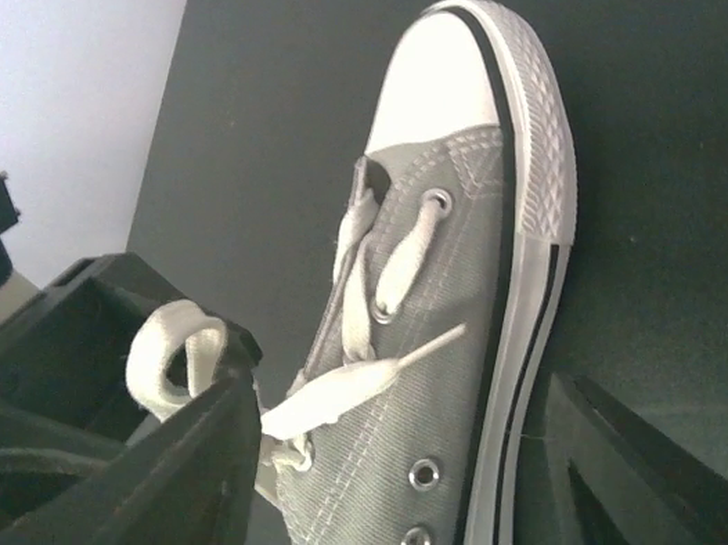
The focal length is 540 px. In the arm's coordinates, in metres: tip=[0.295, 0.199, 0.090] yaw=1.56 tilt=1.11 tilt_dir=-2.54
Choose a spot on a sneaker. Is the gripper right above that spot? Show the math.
Sneaker: at (390, 447)
Going straight down, the gripper lands at: (637, 409)
Gap right in the picture: about -0.044 m
Gap up in the picture: about -0.009 m
Picture right, in the arm's axes = (cos(yaw), sin(yaw)) = (cos(1.56), sin(1.56)) = (0.011, 1.000)
Picture up, in the arm's axes = (-sin(yaw), cos(yaw)) = (-1.000, 0.011)
Move = gap right * picture right + gap up * picture up = -0.044 * (0.011, 1.000) + (-0.009) * (-1.000, 0.011) = (0.009, -0.044) m
New position = tip + move = (0.295, 0.199) + (0.009, -0.044) = (0.304, 0.155) m
Length of the move = sqrt(0.009^2 + (-0.044)^2) = 0.045 m
Lined up (within 0.02 m)? 0.045 >= 0.02, so no
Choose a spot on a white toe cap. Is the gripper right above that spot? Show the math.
White toe cap: at (438, 96)
Going straight down, the gripper lands at: (637, 409)
Gap right in the picture: about -0.021 m
Gap up in the picture: about 0.088 m
Picture right, in the arm's axes = (cos(yaw), sin(yaw)) = (cos(1.56), sin(1.56)) = (0.011, 1.000)
Picture up, in the arm's axes = (-sin(yaw), cos(yaw)) = (-1.000, 0.011)
Move = gap right * picture right + gap up * picture up = -0.021 * (0.011, 1.000) + 0.088 * (-1.000, 0.011) = (-0.088, -0.020) m
New position = tip + move = (0.295, 0.199) + (-0.088, -0.020) = (0.207, 0.179) m
Length of the move = sqrt((-0.088)^2 + (-0.020)^2) = 0.090 m
Lined up (within 0.02 m)? 0.090 >= 0.02, so no
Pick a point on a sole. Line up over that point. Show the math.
Sole: at (518, 64)
Going straight down, the gripper lands at: (637, 409)
Gap right in the picture: about 0.001 m
Gap up in the picture: about 0.092 m
Picture right, in the arm's axes = (cos(yaw), sin(yaw)) = (cos(1.56), sin(1.56)) = (0.011, 1.000)
Picture up, in the arm's axes = (-sin(yaw), cos(yaw)) = (-1.000, 0.011)
Move = gap right * picture right + gap up * picture up = 0.001 * (0.011, 1.000) + 0.092 * (-1.000, 0.011) = (-0.092, 0.002) m
New position = tip + move = (0.295, 0.199) + (-0.092, 0.002) = (0.203, 0.201) m
Length of the move = sqrt((-0.092)^2 + 0.002^2) = 0.092 m
Lined up already (within 0.02 m)? 0.092 >= 0.02, so no
